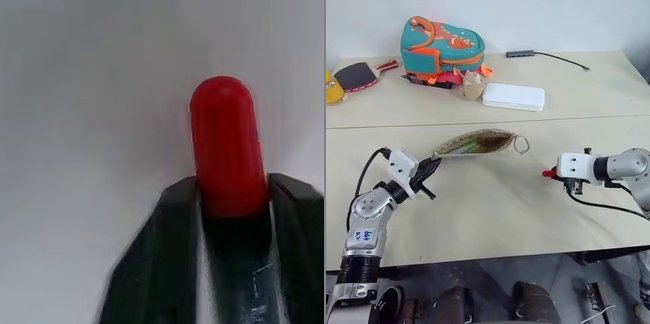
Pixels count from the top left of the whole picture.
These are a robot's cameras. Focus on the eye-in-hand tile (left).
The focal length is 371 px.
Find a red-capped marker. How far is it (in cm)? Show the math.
Location: (226, 144)
Edge pixels: (217, 77), (236, 217)
Apparent size = √((236 − 217)² + (217 − 77)²) = 141 px
True size ≈ 3.3 cm
Depth = focal length × true size ÷ apparent size = 371 × 3.3 ÷ 141 = 8.7 cm
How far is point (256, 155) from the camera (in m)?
0.089
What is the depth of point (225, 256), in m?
0.090
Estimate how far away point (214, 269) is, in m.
0.092
